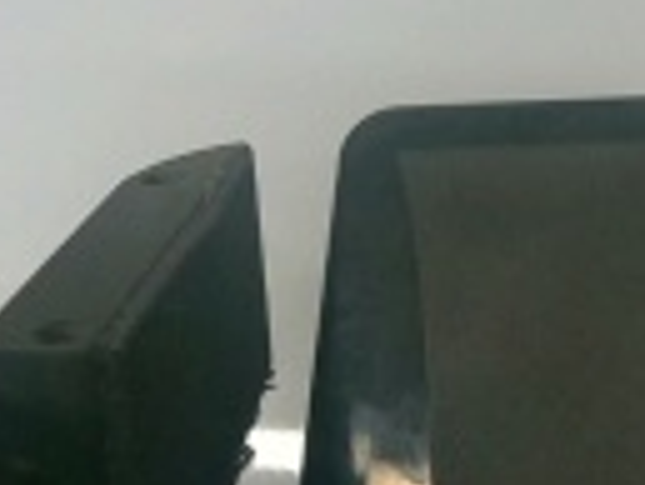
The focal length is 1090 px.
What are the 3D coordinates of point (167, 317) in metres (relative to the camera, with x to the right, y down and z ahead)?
(-0.010, 0.005, 0.079)

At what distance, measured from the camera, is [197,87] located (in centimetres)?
16.4

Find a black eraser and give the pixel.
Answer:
(592,452)

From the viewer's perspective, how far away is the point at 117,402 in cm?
7.1

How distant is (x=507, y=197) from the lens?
11.6cm

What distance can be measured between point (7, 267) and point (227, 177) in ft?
0.24

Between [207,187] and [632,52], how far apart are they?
81 mm

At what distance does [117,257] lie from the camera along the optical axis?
0.08 meters

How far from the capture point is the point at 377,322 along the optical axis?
0.11 m

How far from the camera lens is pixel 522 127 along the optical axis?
0.394 ft

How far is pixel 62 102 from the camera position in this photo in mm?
169

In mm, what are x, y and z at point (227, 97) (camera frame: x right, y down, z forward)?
(-13, -21, 162)

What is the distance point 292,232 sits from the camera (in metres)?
0.15
